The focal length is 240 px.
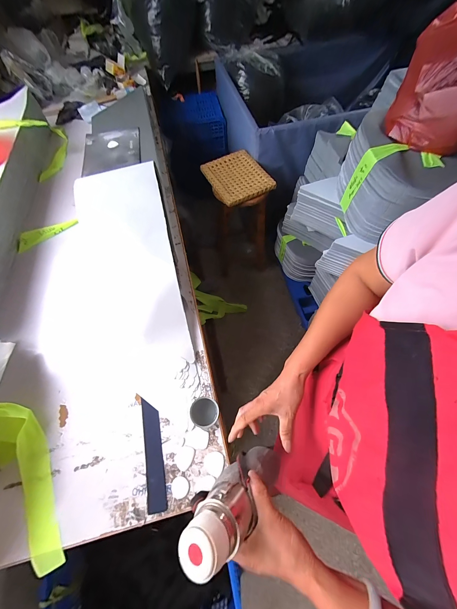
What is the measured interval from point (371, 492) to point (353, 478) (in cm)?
2.1

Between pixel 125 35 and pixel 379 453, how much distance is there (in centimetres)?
187.6

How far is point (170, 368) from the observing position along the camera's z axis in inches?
23.81

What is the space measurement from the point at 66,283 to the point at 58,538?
615mm

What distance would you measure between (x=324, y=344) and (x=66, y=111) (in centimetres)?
150.3

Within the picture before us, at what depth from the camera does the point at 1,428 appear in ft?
1.686

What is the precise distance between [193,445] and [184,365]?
17.7 centimetres

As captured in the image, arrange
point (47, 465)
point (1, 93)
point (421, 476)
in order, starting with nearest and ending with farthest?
point (421, 476) < point (47, 465) < point (1, 93)

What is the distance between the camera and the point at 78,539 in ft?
1.546

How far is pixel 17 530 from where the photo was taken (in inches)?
19.79

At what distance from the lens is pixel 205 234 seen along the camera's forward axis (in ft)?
5.304

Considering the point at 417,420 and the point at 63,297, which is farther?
the point at 63,297

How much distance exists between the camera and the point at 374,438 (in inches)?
9.96

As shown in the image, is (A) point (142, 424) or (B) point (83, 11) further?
(B) point (83, 11)

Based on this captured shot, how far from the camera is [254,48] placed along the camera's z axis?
1.343 meters

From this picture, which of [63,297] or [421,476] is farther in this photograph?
[63,297]

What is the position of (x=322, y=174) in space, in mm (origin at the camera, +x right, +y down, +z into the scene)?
(448, -617, 1130)

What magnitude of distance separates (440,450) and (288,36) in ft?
8.366

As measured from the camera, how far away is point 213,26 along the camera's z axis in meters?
1.336

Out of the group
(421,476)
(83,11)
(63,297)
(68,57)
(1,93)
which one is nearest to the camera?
(421,476)

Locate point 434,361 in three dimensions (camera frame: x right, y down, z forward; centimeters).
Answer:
(18.6, 5.2, 21.5)

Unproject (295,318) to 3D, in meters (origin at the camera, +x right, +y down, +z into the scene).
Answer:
(0.429, 0.090, 1.527)

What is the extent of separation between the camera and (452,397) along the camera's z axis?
198 millimetres
